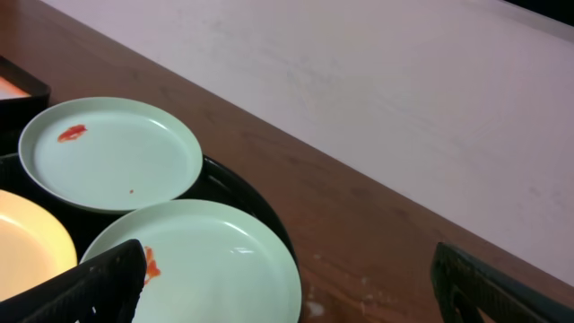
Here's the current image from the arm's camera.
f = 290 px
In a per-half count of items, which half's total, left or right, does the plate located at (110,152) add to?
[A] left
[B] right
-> [A]
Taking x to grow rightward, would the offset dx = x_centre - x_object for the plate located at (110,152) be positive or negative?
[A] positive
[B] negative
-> [A]
